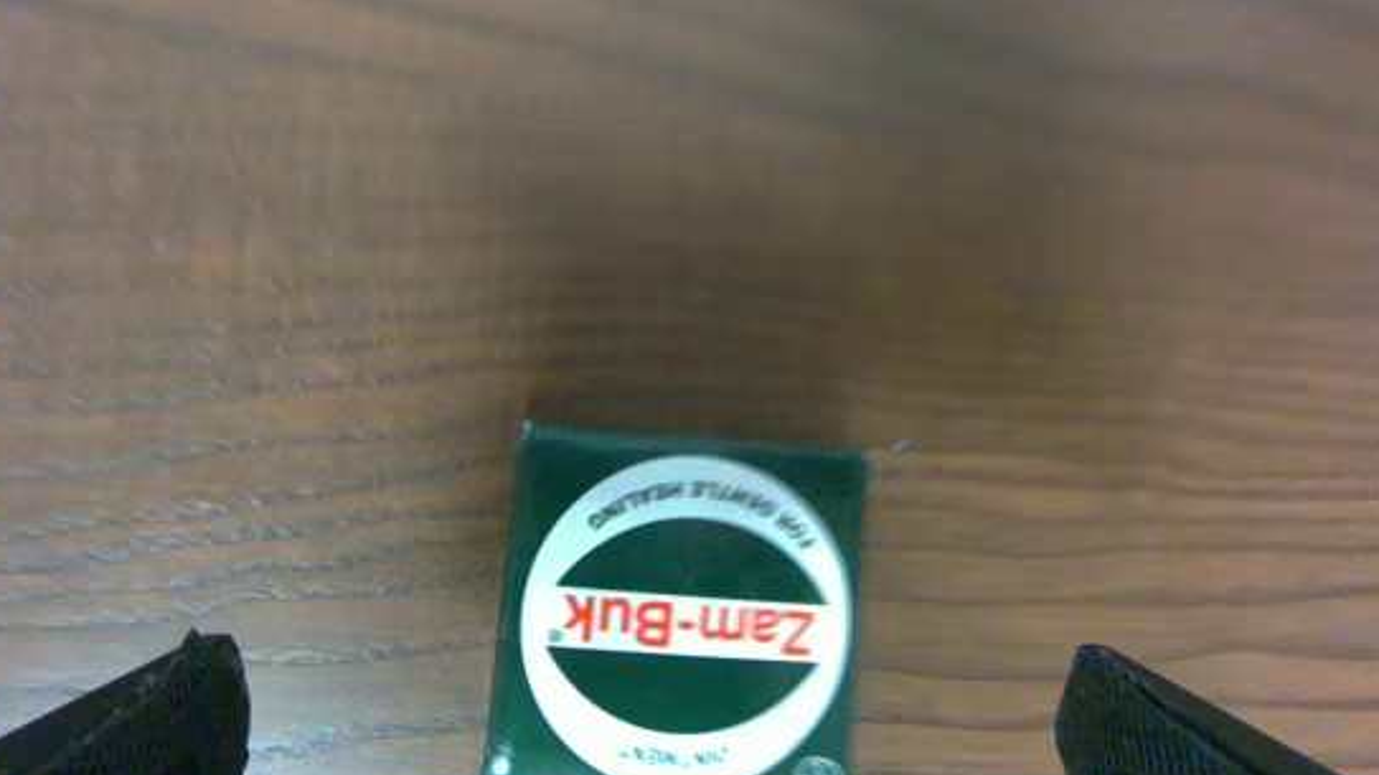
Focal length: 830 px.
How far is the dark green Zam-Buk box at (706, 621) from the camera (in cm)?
14.1
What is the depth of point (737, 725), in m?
0.14
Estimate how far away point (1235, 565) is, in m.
0.18
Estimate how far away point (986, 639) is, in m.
0.17
